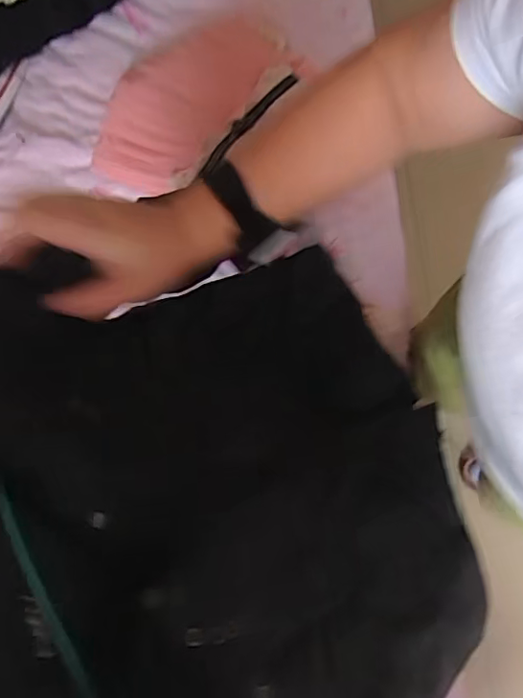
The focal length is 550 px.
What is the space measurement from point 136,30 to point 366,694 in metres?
0.949

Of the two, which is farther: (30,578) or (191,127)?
(191,127)

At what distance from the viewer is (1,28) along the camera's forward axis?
0.826m

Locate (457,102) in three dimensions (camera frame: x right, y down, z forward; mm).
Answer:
(131, -164, 341)

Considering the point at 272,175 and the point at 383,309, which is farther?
the point at 383,309

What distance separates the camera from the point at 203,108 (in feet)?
2.578

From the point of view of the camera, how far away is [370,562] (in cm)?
58.5

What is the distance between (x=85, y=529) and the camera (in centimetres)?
38.8

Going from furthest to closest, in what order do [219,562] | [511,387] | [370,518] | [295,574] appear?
[370,518]
[295,574]
[219,562]
[511,387]

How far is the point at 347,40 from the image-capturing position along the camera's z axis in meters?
0.846

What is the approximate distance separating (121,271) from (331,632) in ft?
1.193

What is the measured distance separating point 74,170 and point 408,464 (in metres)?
0.670

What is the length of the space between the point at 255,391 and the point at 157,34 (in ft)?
2.064

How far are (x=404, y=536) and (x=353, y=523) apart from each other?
8.9cm

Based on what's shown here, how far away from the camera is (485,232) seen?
0.273m

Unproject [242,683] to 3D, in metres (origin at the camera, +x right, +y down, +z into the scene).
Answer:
(-0.009, 0.189, 0.333)

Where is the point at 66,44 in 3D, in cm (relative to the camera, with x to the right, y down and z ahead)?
(-31.6, -50.1, 87.4)

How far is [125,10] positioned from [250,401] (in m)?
0.692

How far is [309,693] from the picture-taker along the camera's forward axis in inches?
16.82

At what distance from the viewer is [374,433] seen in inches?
26.48

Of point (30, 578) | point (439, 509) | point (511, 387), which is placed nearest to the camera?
point (511, 387)

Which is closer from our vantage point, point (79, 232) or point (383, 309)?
point (79, 232)

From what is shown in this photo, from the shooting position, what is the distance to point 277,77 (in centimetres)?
79.2
